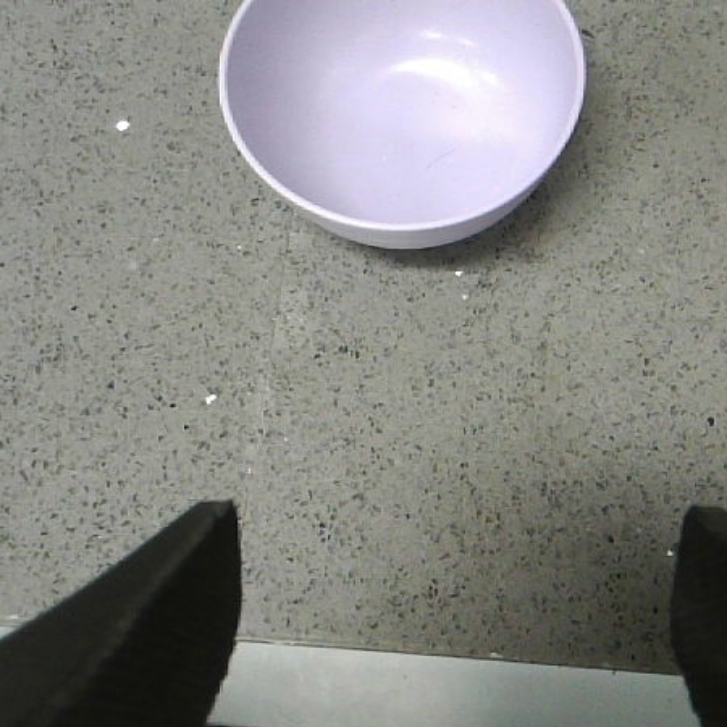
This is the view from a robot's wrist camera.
Wrist camera view: which way, up or down, to aim the gripper at the bowl at pixel column 406, row 120? up
How far should the end effector advance along its axis to be level with the bowl at pixel column 406, row 120? Measure in centimetres. 25.6 centimetres
Estimate how far the bowl at pixel column 406, row 120 sits to the left or right of the gripper tips. Measure in centimetres. 2.1 centimetres left
